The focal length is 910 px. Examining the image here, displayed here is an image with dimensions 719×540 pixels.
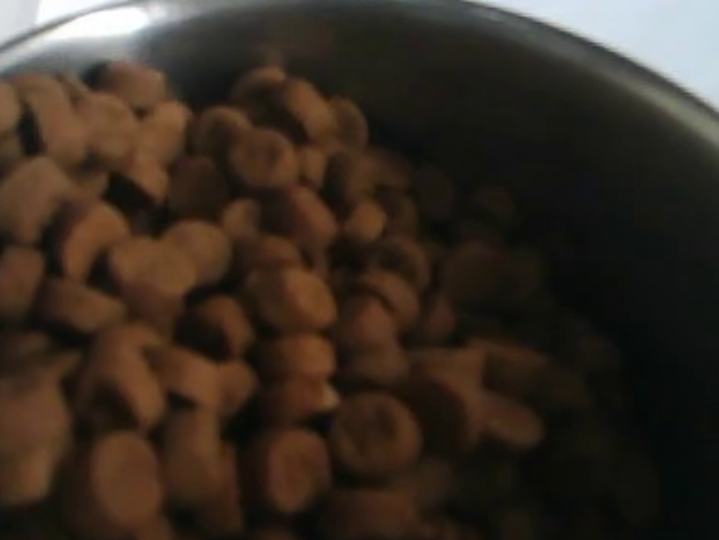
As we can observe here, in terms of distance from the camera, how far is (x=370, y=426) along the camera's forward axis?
0.087m

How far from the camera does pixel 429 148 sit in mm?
121

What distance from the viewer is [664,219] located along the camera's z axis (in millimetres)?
110

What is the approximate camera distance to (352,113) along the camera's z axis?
115 millimetres

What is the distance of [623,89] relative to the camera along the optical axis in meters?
0.108

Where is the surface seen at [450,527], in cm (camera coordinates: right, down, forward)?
(0.7, 2.2, 7.9)

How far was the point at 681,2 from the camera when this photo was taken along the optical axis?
1.208 feet

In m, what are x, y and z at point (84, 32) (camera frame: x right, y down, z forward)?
(-0.032, -0.028, 0.103)

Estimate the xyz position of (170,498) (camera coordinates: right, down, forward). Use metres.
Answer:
(-0.016, 0.019, 0.077)

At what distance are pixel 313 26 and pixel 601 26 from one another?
30.0 cm

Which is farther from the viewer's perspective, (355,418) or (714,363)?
(714,363)

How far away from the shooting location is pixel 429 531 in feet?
0.257

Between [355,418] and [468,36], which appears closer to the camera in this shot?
[355,418]

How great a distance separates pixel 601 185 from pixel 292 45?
0.137 ft

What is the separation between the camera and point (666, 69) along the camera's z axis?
376mm

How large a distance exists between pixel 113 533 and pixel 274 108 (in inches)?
2.26

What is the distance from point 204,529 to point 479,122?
2.54 inches

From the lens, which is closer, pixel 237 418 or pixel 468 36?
pixel 237 418

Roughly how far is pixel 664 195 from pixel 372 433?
47 millimetres

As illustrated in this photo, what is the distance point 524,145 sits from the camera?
0.382 ft
